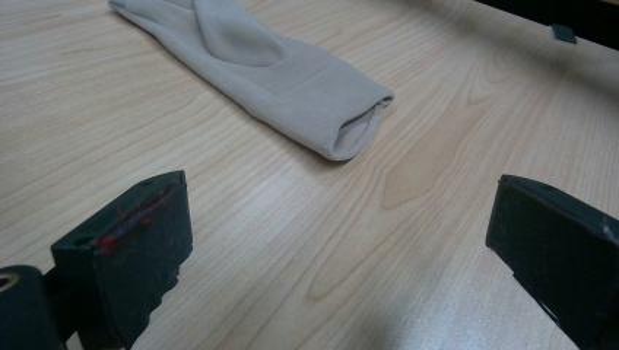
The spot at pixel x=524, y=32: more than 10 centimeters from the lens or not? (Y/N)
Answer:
Y
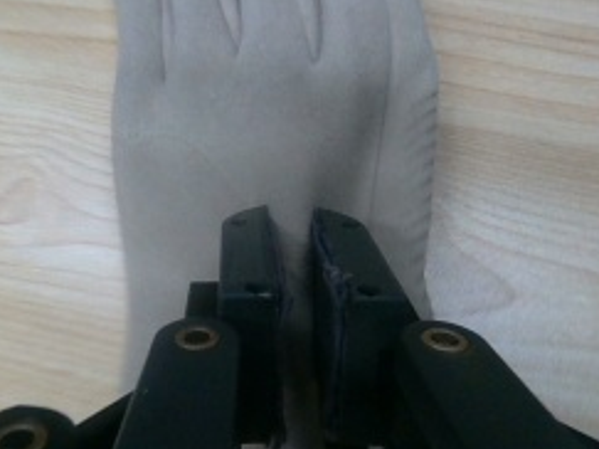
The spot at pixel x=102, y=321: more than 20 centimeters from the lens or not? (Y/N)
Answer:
N
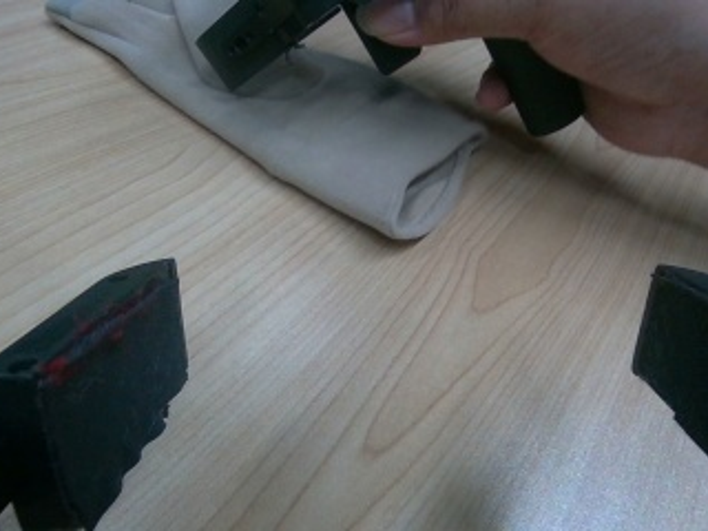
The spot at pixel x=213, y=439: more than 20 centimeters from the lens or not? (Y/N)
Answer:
N
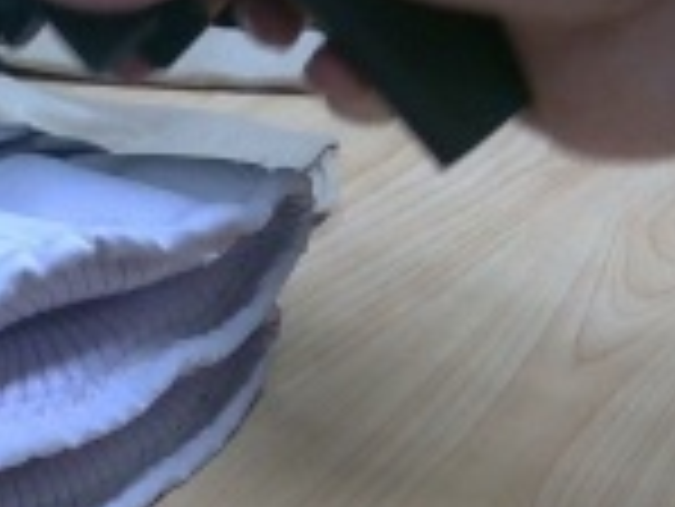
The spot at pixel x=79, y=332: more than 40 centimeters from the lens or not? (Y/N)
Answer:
N
